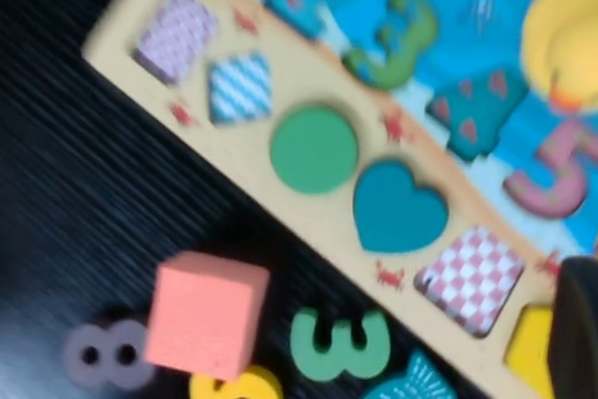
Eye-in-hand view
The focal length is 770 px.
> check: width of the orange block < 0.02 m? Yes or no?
no
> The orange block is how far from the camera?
About 0.297 m.
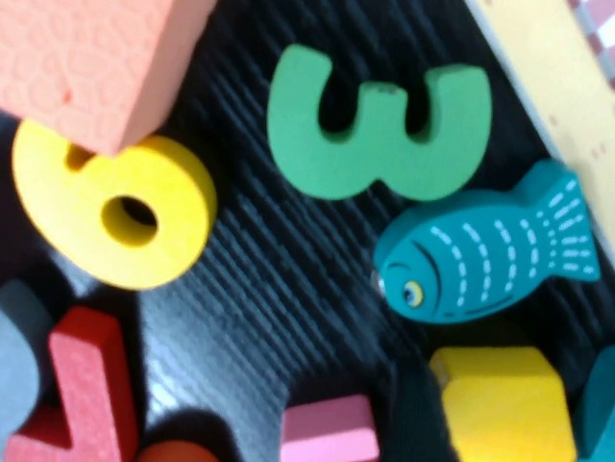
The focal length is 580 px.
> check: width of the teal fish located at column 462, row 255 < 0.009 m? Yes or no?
no
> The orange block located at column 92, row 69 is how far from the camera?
About 0.069 m.
